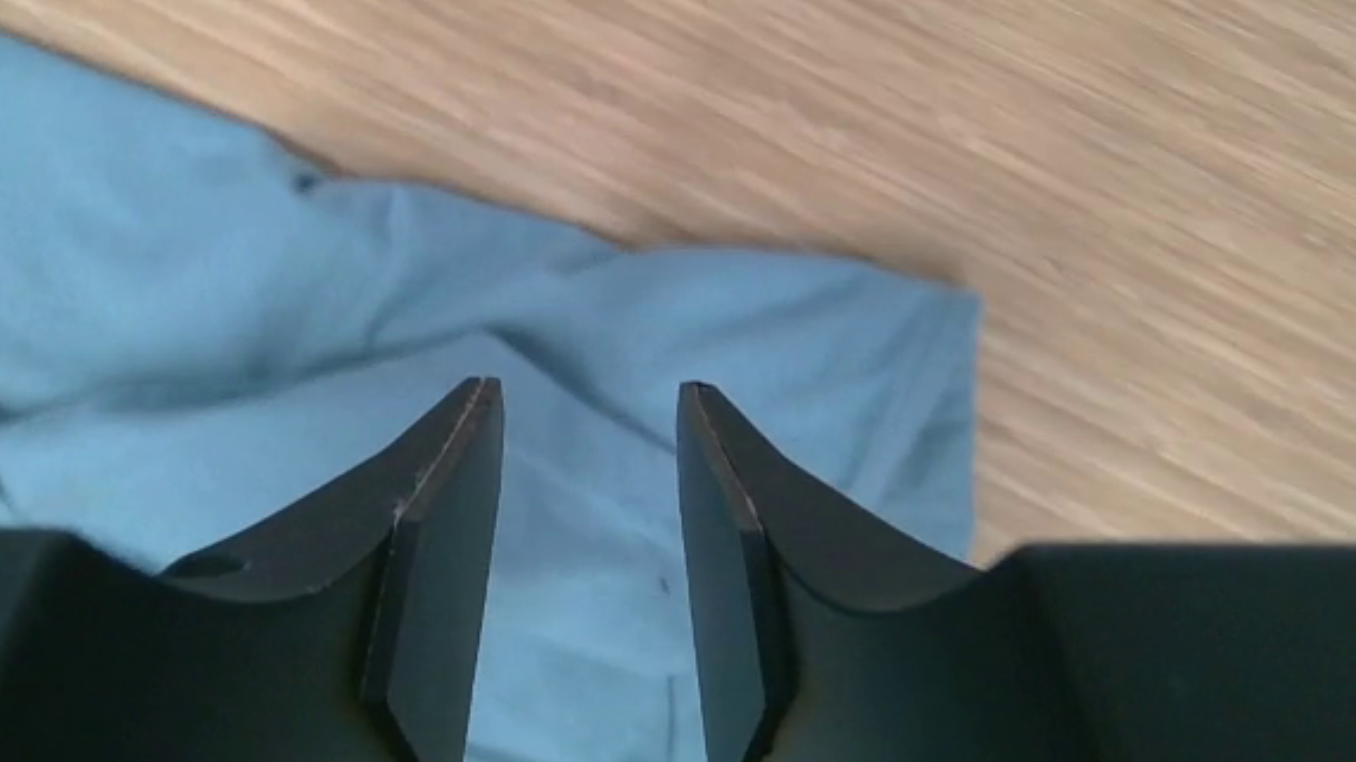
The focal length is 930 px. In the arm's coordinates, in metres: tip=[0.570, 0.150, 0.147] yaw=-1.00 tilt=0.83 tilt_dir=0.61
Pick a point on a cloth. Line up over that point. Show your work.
Cloth: at (124, 331)
Spot straight below the gripper: (608, 327)
Error right in the picture ≈ -0.148 m
Error up in the picture ≈ -0.003 m
Picture right, in the arm's axes = (cos(yaw), sin(yaw)) = (cos(-1.00), sin(-1.00)) = (0.540, -0.841)
Picture up, in the arm's axes = (-sin(yaw), cos(yaw)) = (0.841, 0.540)
Move = error right · picture right + error up · picture up = -0.148 · (0.540, -0.841) + (-0.003) · (0.841, 0.540) = (-0.082, 0.123) m
New position = tip + move = (0.570, 0.150) + (-0.082, 0.123) = (0.488, 0.273) m
Length of the move = √((-0.082)² + 0.123²) = 0.148 m
Already lined up (within 0.02 m)? 0.148 ≥ 0.02, so no
